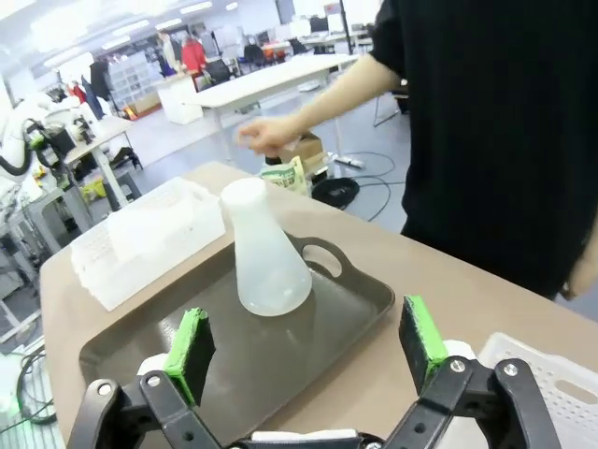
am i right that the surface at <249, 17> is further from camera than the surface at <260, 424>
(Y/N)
Y
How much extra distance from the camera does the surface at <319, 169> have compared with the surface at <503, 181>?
200.6 cm
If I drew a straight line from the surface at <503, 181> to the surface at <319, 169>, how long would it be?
204.6 cm
